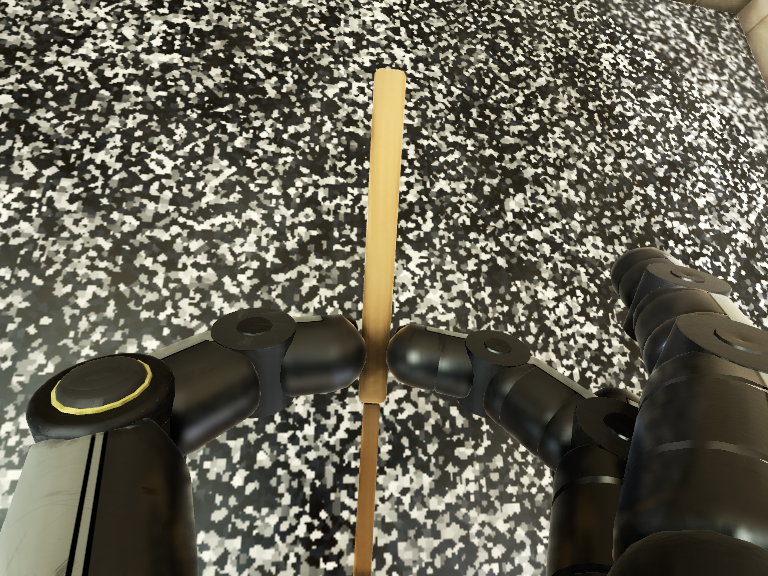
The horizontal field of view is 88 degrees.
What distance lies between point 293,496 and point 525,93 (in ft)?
1.146

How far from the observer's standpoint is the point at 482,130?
0.320 metres

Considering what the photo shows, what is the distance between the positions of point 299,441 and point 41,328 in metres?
0.152

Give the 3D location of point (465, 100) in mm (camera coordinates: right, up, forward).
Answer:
(66, 153, 327)

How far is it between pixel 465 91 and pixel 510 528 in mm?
316

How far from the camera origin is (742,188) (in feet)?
1.169

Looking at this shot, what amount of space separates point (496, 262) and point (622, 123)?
0.195 meters

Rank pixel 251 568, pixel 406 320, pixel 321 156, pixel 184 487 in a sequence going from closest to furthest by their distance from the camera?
pixel 184 487, pixel 251 568, pixel 406 320, pixel 321 156

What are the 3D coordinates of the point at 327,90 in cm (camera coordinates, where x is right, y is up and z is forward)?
(-4.3, 15.0, 30.4)

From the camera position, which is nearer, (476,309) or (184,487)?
(184,487)

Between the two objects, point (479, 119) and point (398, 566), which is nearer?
point (398, 566)

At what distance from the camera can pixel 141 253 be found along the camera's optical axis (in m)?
0.239

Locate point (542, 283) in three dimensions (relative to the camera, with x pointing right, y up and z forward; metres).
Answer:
(0.113, 0.003, 0.285)

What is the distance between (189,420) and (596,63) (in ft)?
1.443

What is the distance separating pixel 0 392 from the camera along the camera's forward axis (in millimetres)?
204

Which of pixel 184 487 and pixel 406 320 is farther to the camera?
pixel 406 320

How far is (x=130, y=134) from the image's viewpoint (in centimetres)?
26.2

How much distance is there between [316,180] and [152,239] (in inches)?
4.30

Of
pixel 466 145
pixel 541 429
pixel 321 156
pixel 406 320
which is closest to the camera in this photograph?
pixel 541 429

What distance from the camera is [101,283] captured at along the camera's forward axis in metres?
0.229

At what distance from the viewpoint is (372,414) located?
0.475 ft

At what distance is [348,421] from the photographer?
9.09 inches

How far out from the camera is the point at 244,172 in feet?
0.882
